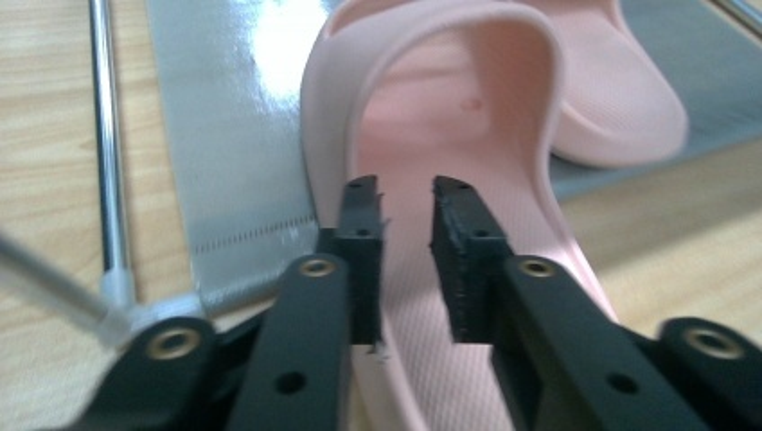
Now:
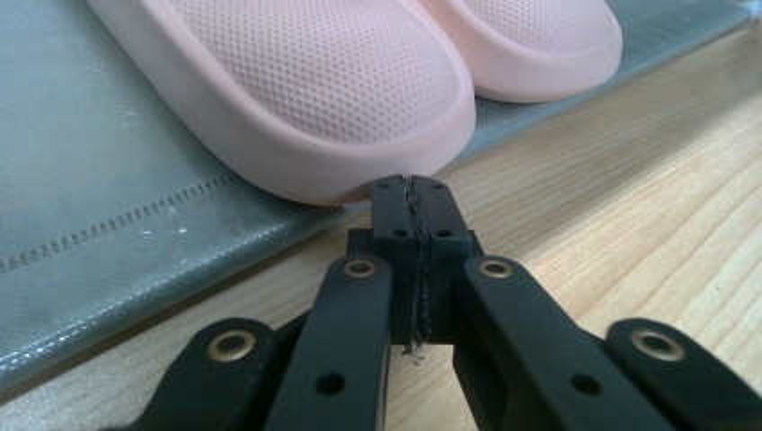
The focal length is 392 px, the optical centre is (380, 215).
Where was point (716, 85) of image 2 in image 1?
out of view
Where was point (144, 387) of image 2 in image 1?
hidden
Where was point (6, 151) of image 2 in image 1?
[265, 168]
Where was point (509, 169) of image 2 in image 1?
[582, 215]
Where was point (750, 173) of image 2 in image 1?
out of view
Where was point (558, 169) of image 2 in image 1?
[624, 220]
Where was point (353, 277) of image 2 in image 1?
on the gripper
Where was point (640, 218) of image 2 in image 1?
[695, 267]
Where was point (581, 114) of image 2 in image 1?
[651, 179]
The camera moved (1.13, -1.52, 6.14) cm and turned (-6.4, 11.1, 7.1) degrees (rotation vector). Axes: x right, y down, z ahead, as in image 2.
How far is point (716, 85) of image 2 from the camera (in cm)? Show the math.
Match in image 1: out of view, so can't triangulate
Depth by eye ~ 21.9 cm
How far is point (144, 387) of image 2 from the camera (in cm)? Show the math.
Match in image 1: hidden, so can't triangulate
Depth by eye ~ 9.4 cm
